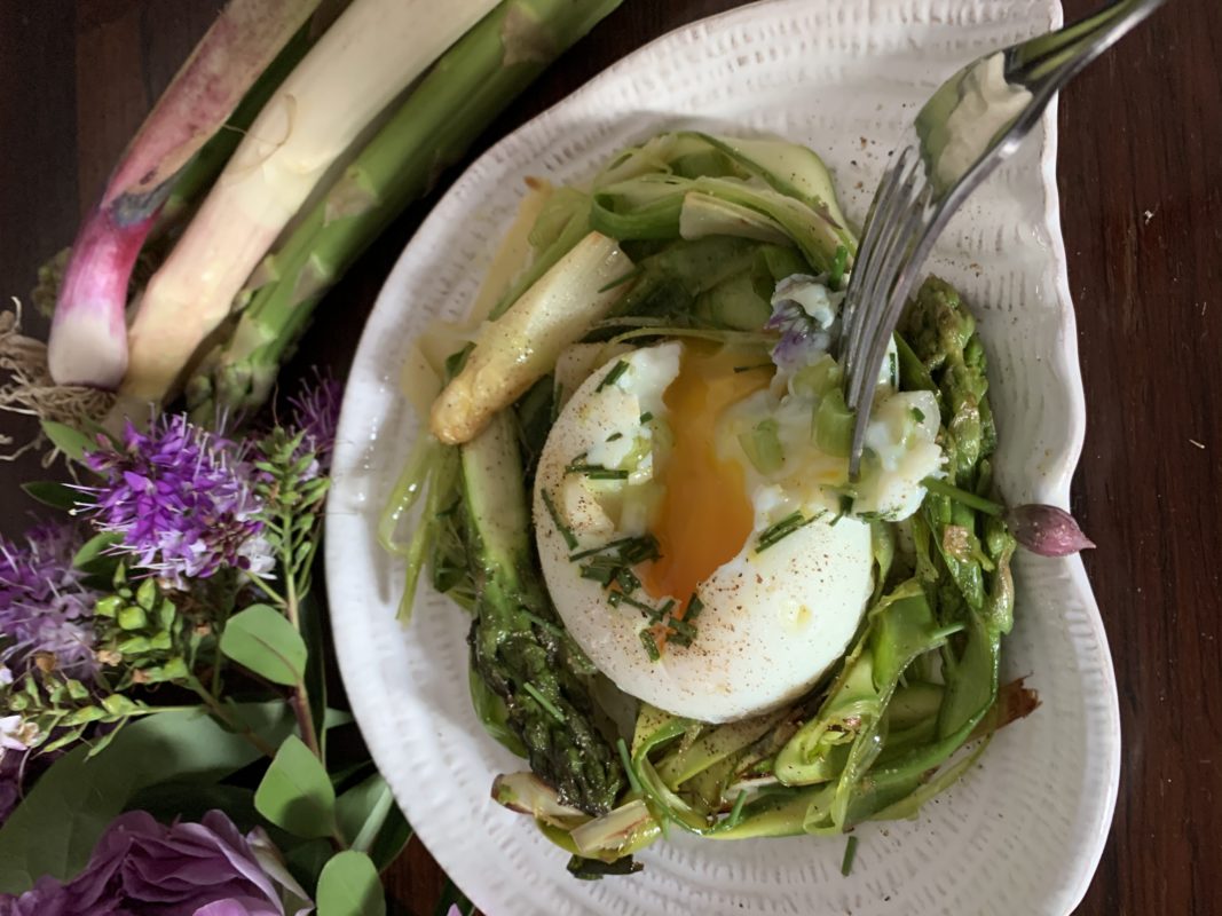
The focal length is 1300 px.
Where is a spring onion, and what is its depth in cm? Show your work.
Position in the image: (530, 337)
Opposite edges: (435, 435), (616, 244)
Size in pixels = sqrt((616 - 435)^2 + (435 - 244)^2) = 263 px
Physical size: about 4.8 cm
Distance from the camera = focal length * physical size / size in pixels = 1300 * 4.8 / 263 = 23.7 cm
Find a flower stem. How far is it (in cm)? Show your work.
Position in the image: (301, 684)
Opposite edges: (286, 520), (323, 765)
Size in pixels = sqrt((323 - 286)^2 + (765 - 520)^2) = 248 px
Physical size: about 4.7 cm
Distance from the camera = focal length * physical size / size in pixels = 1300 * 4.7 / 248 = 24.6 cm
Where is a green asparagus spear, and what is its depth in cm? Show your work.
Position in the image: (527, 632)
Opposite edges: (472, 441), (582, 807)
Size in pixels = sqrt((582 - 472)^2 + (807 - 441)^2) = 382 px
Physical size: about 7.1 cm
Distance from the camera = focal length * physical size / size in pixels = 1300 * 7.1 / 382 = 24.2 cm
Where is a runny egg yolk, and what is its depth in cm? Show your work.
Position in the image: (699, 474)
Opposite edges: (685, 608), (716, 347)
Size in pixels = sqrt((716 - 685)^2 + (608 - 347)^2) = 263 px
Physical size: about 4.4 cm
Distance from the camera = focal length * physical size / size in pixels = 1300 * 4.4 / 263 = 21.7 cm
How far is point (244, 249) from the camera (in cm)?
25.6
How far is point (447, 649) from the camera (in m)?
0.261
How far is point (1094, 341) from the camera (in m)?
0.225
